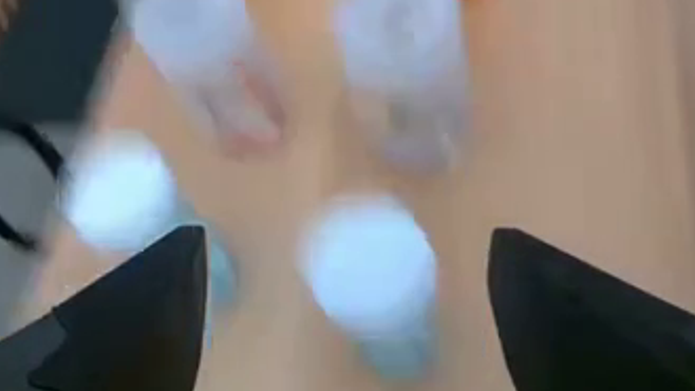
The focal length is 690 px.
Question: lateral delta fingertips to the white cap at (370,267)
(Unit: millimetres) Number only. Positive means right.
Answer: 7

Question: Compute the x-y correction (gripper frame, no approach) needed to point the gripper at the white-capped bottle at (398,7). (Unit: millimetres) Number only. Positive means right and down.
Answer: [17, -31]

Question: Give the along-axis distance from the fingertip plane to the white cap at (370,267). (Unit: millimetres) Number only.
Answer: 24

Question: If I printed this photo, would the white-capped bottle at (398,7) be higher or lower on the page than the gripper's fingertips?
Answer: higher

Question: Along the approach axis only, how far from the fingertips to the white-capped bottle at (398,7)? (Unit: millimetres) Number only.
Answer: 72

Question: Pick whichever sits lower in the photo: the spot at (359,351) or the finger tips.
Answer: the spot at (359,351)

